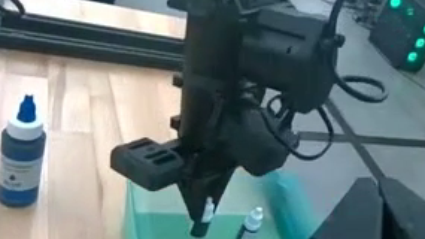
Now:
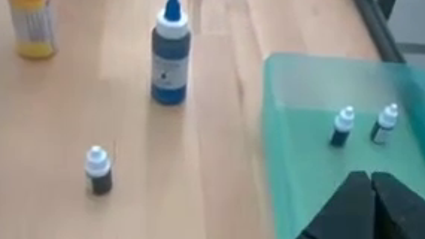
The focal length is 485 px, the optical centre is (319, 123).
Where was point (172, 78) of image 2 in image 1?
[22, 180]
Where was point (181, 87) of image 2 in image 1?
[32, 188]
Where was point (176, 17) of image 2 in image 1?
[31, 118]
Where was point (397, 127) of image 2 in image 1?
[262, 229]
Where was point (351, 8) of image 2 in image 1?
hidden
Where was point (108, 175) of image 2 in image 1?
out of view
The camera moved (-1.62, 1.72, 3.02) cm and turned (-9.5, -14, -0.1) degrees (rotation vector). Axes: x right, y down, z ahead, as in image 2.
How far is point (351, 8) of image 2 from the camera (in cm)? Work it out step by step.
Match in image 1: hidden, so can't triangulate
Depth by eye ≈ 70.3 cm
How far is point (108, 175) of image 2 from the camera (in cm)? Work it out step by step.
Match in image 1: out of view, so can't triangulate
Depth by eye ≈ 38.9 cm
